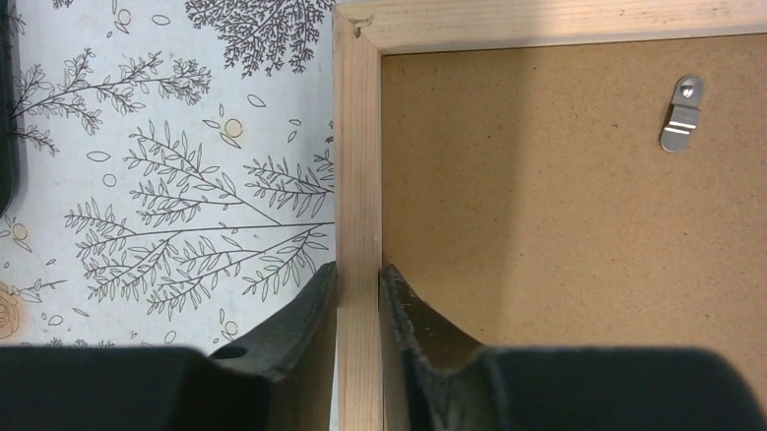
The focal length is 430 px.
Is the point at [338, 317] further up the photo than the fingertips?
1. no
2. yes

1. no

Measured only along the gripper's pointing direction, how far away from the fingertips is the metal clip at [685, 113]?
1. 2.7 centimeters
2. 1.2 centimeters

1. 2.7 centimeters

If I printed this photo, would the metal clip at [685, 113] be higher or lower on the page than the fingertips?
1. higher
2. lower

1. higher

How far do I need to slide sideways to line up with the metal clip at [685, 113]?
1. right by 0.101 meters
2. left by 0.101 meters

1. right by 0.101 meters

